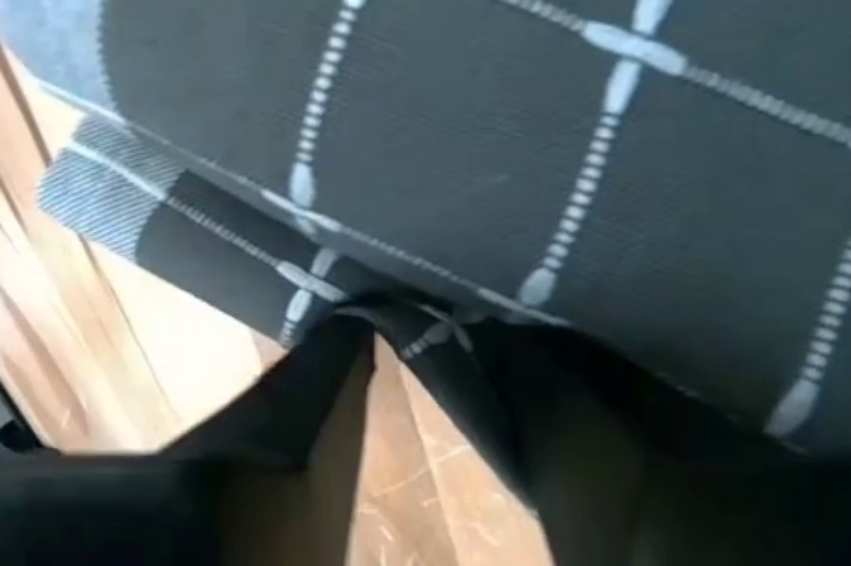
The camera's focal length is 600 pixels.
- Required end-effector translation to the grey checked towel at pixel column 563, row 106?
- 0.015 metres right, 0.043 metres up and 0.014 metres back
